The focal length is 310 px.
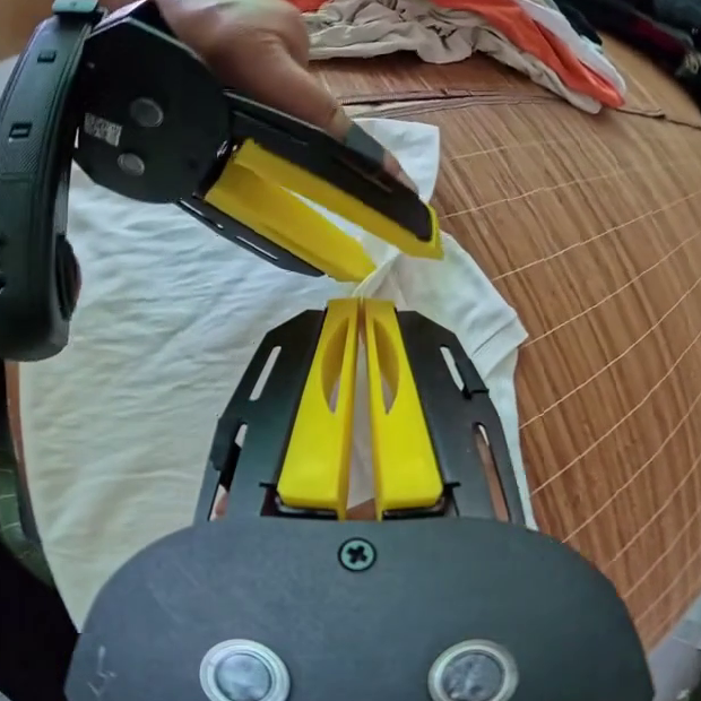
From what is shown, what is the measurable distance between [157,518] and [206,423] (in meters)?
0.076

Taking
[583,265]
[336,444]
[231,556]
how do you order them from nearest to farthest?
[231,556]
[336,444]
[583,265]

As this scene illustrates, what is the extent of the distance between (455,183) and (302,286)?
17.9 cm

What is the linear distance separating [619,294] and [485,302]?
176 mm

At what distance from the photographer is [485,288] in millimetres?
232

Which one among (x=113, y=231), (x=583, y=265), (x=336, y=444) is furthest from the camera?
(x=583, y=265)

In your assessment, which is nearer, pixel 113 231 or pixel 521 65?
pixel 113 231

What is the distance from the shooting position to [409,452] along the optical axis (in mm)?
70

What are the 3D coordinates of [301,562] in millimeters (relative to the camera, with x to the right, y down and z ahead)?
(-9, 37, 48)

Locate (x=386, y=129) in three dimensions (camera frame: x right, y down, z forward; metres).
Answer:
(0.032, -0.207, 0.249)

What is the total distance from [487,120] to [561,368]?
0.951ft

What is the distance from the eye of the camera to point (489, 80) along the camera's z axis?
0.299m

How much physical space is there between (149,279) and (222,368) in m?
0.091

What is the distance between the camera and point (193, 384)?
0.672 feet

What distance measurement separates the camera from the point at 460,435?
72 millimetres

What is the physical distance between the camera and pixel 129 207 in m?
0.214

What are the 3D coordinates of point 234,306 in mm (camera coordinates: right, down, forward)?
(-85, -31, 221)

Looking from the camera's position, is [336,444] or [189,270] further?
[189,270]

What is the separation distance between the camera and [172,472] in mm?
187

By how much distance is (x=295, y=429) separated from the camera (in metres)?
0.075

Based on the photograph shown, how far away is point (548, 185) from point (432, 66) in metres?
0.231

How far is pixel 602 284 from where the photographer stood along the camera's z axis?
0.252 m

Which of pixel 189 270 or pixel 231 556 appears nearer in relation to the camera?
pixel 231 556
